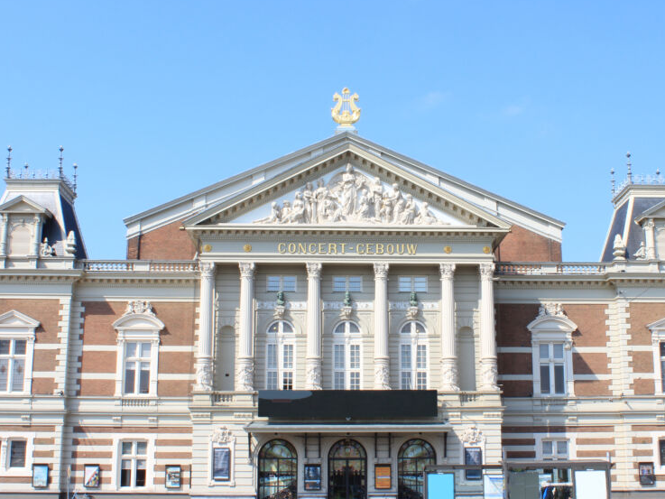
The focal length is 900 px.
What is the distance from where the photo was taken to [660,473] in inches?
1890

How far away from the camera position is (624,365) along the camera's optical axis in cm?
4921

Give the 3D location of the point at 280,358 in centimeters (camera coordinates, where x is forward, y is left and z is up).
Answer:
(4733, 274, -573)

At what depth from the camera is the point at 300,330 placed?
156 feet

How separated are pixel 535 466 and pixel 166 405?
22123 millimetres

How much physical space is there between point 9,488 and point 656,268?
3687 cm

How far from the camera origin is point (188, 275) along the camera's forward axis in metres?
49.6

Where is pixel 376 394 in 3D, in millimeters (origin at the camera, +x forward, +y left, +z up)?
(45010, -2207, -7251)

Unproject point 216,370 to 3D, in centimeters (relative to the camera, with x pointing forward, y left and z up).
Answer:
(4702, 606, -629)

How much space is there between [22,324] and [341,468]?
1888 cm

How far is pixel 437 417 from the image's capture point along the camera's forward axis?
45.3 m

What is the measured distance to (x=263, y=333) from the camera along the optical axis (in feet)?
156

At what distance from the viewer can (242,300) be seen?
4692cm

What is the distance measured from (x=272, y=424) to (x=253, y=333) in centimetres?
499

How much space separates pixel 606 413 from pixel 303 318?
57.1 ft

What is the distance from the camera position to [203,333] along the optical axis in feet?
153

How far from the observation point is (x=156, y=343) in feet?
162

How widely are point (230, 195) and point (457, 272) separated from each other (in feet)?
49.1
